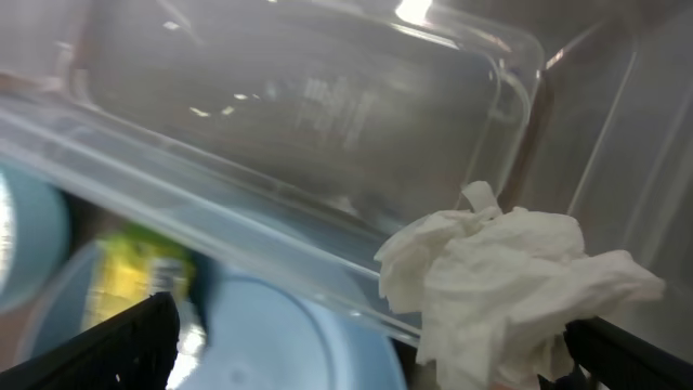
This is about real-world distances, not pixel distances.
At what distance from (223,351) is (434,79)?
0.689 ft

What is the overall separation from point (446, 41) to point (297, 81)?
94mm

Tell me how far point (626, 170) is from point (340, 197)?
154 mm

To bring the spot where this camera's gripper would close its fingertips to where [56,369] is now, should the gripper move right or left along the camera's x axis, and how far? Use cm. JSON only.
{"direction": "left", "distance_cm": 4.8}

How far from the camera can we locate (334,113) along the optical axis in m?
0.216

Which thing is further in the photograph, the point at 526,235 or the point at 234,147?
the point at 234,147

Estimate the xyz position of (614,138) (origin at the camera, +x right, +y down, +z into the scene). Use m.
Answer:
(0.148, -0.030, 0.190)

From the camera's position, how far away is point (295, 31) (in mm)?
225

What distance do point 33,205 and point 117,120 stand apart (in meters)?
0.072

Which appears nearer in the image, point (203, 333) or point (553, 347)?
point (553, 347)

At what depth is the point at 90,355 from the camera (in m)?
0.064

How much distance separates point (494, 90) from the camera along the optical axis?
20.4cm

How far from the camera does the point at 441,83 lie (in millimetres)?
209

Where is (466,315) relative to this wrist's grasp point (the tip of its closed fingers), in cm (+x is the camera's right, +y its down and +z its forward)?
(2.8, -0.7, -1.6)

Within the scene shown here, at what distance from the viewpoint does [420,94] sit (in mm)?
210

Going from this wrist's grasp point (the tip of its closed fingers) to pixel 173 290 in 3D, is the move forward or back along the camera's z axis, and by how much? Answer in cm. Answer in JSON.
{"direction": "forward", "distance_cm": 8.9}

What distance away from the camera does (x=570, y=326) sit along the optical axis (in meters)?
0.076

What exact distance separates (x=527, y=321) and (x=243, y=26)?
234 millimetres

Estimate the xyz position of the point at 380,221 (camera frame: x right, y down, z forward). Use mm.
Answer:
(22, 17, 208)

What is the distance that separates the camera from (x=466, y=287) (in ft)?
0.264

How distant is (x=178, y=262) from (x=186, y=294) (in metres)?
0.025

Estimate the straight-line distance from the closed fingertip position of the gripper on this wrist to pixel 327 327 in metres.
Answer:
0.113

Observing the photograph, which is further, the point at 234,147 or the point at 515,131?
the point at 234,147

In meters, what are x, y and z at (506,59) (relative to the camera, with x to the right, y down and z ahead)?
(0.095, -0.078, 0.204)

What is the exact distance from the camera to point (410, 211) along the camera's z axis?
206 millimetres
